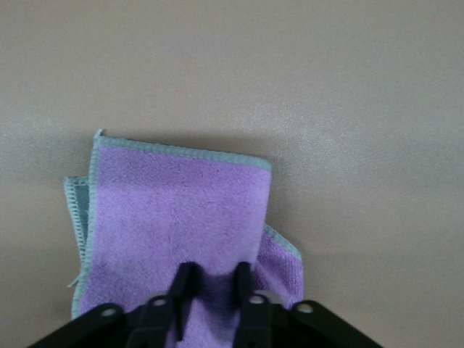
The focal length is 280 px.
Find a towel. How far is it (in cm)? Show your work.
Position in the image: (155, 206)
Edges: (74, 227), (301, 265)
Size in the image = sqrt((301 - 74)^2 + (265 - 227)^2) = 230 px
Actual size: about 13.5 cm
Distance = focal length * actual size / size in the image = 280 * 13.5 / 230 = 16.4 cm
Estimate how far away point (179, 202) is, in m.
0.16
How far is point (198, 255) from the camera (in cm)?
15.4
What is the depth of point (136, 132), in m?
0.17
